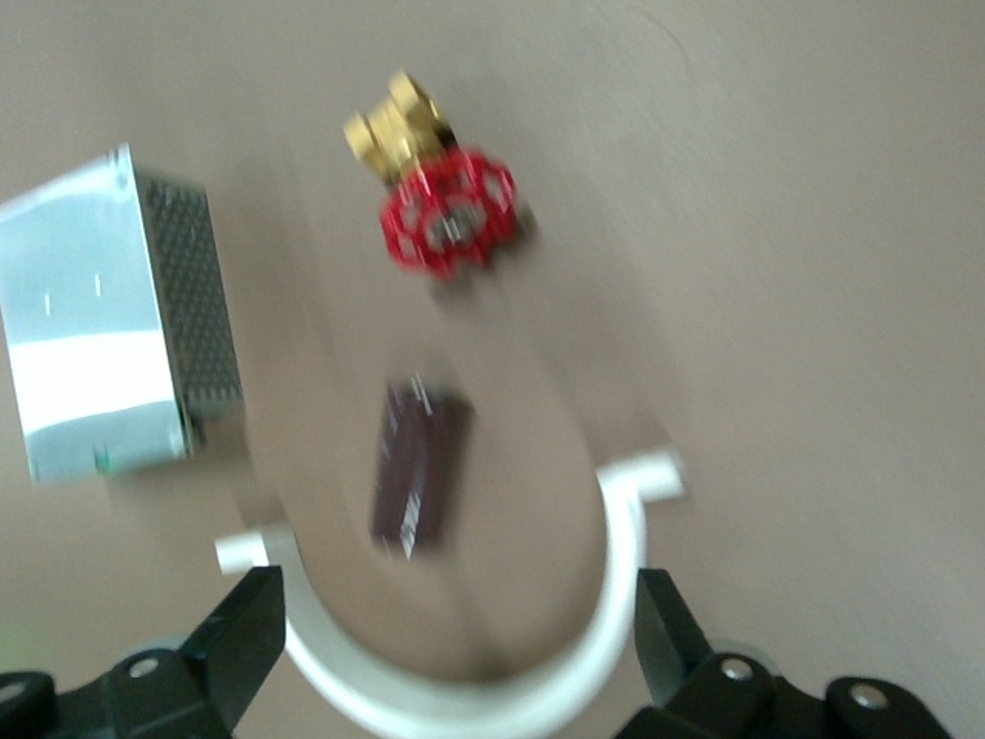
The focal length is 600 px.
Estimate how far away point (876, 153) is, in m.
0.193
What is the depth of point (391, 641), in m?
0.259
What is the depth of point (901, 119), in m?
0.191
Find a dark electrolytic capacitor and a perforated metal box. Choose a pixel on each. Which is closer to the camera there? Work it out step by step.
Dark electrolytic capacitor: pixel (425, 416), depth ~ 22.8 cm
Perforated metal box: pixel (117, 331), depth ~ 25.4 cm
Compare the depths: 22.8 < 25.4
Closer: dark electrolytic capacitor
